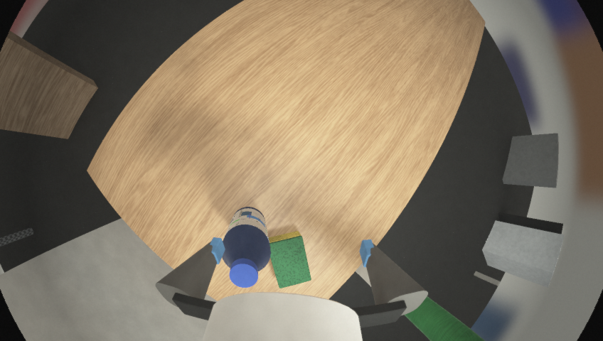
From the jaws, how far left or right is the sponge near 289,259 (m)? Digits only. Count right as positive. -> -0.016
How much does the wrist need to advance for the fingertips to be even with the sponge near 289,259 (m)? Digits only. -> 0.156
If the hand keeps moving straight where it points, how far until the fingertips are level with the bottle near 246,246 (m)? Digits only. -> 0.056
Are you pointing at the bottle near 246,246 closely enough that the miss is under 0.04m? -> No
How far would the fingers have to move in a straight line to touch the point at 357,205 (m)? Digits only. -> 0.318
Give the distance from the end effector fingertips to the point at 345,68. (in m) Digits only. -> 0.416
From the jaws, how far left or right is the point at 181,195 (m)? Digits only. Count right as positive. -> -0.229
